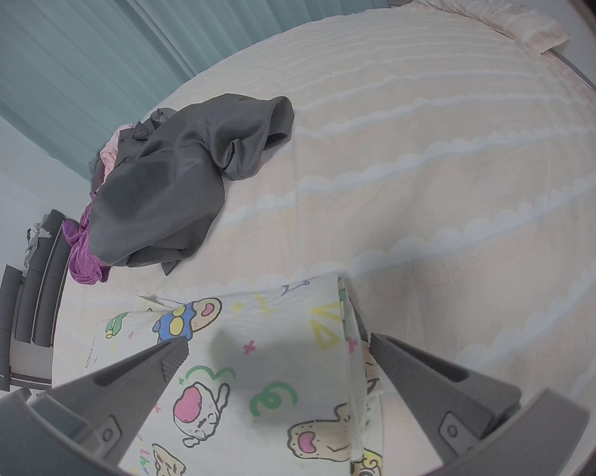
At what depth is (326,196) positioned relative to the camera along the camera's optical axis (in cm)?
15.9

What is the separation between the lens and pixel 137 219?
124 mm

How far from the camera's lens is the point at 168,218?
0.143 m

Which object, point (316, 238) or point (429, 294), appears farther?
point (316, 238)

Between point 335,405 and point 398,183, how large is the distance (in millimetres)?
152

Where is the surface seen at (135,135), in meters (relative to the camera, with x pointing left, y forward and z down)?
(0.267, 0.232, -0.178)

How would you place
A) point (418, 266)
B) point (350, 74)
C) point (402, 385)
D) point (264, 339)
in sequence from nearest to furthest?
point (402, 385), point (264, 339), point (418, 266), point (350, 74)

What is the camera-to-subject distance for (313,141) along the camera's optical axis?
19.3cm

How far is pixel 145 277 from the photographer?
0.631 ft

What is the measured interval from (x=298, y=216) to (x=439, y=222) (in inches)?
4.26

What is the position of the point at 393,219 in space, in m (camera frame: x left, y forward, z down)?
(-0.069, 0.134, -0.014)

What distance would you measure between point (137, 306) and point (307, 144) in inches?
10.14

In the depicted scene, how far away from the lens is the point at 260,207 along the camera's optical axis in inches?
7.08

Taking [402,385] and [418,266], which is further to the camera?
[418,266]

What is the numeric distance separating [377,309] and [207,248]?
0.160m

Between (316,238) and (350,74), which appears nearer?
(316,238)

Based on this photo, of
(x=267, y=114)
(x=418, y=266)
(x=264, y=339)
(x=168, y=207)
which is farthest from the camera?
(x=267, y=114)

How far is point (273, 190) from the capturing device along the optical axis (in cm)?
18.3

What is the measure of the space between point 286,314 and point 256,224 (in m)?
0.095

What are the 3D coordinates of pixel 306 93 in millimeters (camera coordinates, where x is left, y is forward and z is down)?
(-18, 252, -216)

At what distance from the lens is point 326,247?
141 mm

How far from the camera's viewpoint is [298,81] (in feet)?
0.929

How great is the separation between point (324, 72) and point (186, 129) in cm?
25.3
